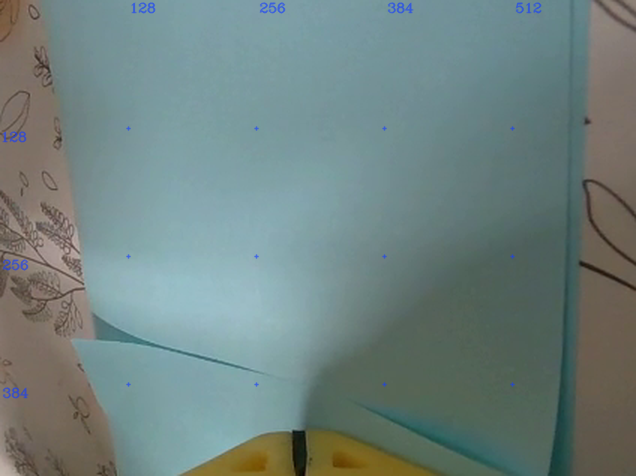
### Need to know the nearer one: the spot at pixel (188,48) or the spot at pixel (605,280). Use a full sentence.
Measured from the camera, the closer of the spot at pixel (188,48) and the spot at pixel (605,280) is the spot at pixel (605,280).

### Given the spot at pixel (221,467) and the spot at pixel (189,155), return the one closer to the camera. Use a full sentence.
Looking at the spot at pixel (221,467) and the spot at pixel (189,155), the camera sits closer to the spot at pixel (221,467).

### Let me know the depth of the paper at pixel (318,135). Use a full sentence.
The paper at pixel (318,135) appears at a camera distance of 0.083 meters.

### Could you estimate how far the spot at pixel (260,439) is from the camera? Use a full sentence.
The spot at pixel (260,439) lies at roughly 0.086 meters from the camera.

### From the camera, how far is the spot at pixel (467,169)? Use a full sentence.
The spot at pixel (467,169) lies at roughly 0.070 meters from the camera.

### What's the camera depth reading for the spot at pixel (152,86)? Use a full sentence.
The depth at the spot at pixel (152,86) is 0.103 meters.

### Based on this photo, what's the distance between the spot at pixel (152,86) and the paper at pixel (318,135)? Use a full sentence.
The Euclidean distance from the spot at pixel (152,86) to the paper at pixel (318,135) measures 0.038 meters.

